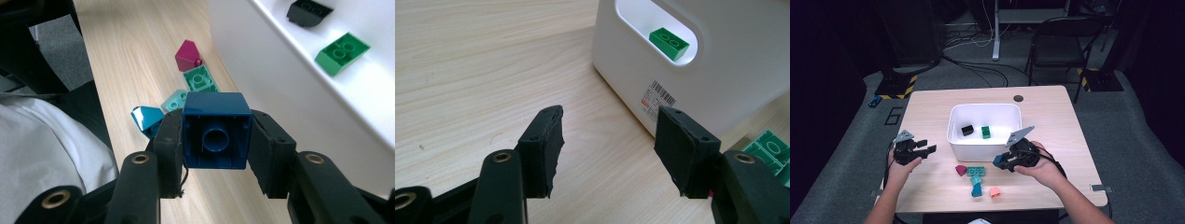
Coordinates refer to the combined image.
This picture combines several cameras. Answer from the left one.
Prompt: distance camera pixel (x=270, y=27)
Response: 12 centimetres

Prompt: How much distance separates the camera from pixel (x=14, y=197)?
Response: 21 centimetres

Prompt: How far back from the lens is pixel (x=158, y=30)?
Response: 33 centimetres

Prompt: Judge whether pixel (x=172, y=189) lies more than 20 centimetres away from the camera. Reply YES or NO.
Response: NO

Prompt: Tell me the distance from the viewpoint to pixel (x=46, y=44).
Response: 125 centimetres

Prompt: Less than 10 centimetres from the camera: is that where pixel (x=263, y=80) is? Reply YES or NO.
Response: NO

